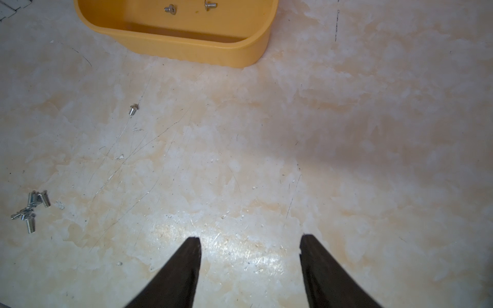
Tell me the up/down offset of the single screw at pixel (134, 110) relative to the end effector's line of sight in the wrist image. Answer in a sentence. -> In the end effector frame, the vertical misalignment between the approach axis and the single screw at pixel (134, 110) is 25mm up.
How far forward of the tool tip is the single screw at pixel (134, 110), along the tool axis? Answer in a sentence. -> The remaining forward travel before the fingers are even with the single screw at pixel (134, 110) is 194mm.
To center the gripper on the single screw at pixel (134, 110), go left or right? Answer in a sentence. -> Measured against the claw, the single screw at pixel (134, 110) lies left.
